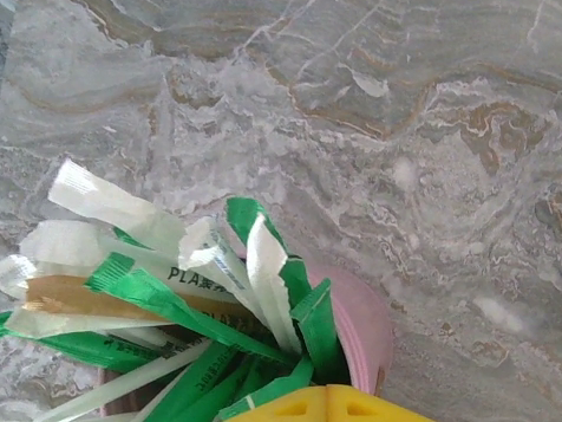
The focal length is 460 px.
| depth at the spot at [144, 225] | 141 mm |
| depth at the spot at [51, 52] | 431 mm |
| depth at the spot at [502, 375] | 275 mm |
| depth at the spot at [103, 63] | 412 mm |
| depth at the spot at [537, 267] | 279 mm |
